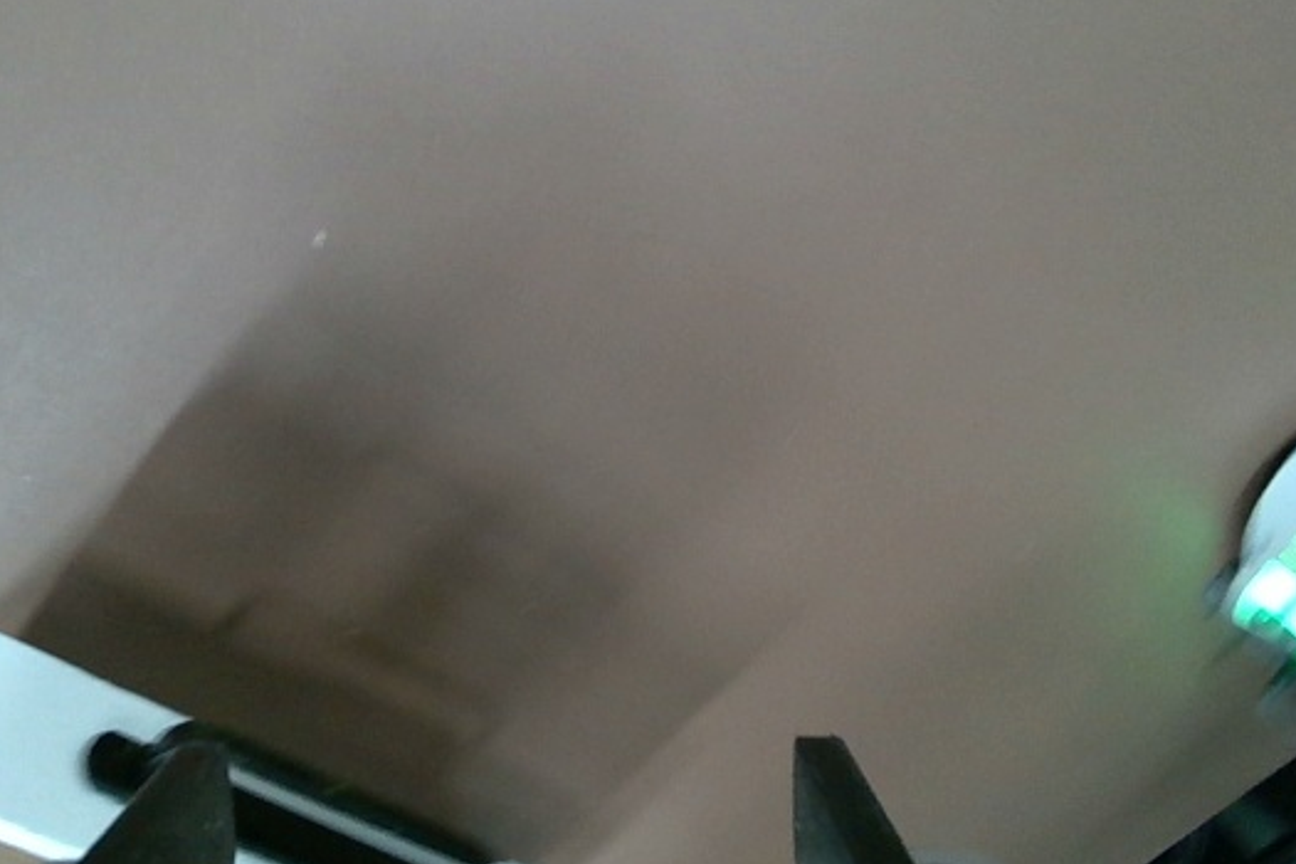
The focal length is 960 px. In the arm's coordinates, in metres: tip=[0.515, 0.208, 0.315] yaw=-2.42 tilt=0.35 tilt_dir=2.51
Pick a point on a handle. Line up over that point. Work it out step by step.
Handle: at (312, 823)
Where the gripper would land: (492, 234)
Error right in the image: about -0.089 m
Error up in the image: about -0.219 m
Image right, in the arm's axes = (cos(yaw), sin(yaw)) = (cos(-2.42), sin(-2.42)) = (-0.751, -0.661)
Image up, in the arm's axes = (-sin(yaw), cos(yaw)) = (0.661, -0.751)
Move = error right * image right + error up * image up = -0.089 * (-0.751, -0.661) + (-0.219) * (0.661, -0.751) = (-0.078, 0.223) m
Goal = tip + move = (0.515, 0.208) + (-0.078, 0.223) = (0.437, 0.431) m
Length of the move = sqrt((-0.078)^2 + 0.223^2) = 0.236 m
Lined up already (within 0.02 m)? 0.236 >= 0.02, so no
